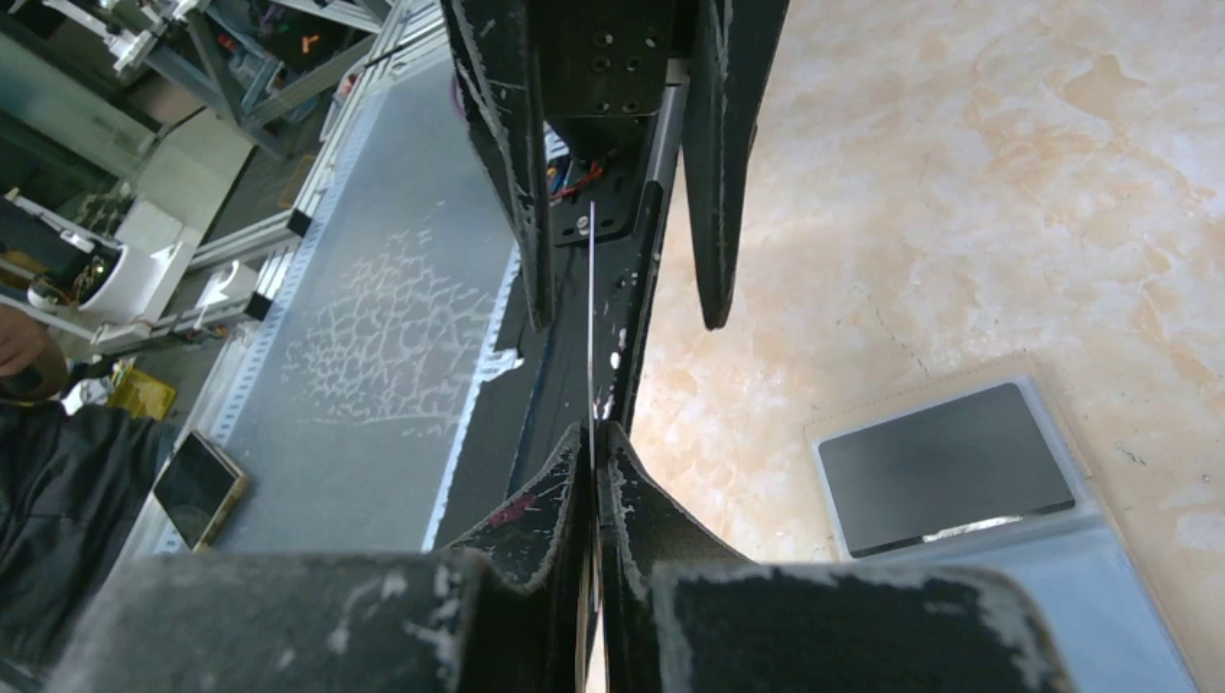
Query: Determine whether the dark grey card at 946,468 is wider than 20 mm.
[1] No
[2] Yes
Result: [2]
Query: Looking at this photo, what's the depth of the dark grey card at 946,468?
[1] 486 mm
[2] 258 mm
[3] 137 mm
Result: [2]
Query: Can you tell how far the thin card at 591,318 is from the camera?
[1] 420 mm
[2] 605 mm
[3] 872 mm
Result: [1]
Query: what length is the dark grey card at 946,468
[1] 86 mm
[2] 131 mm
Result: [1]
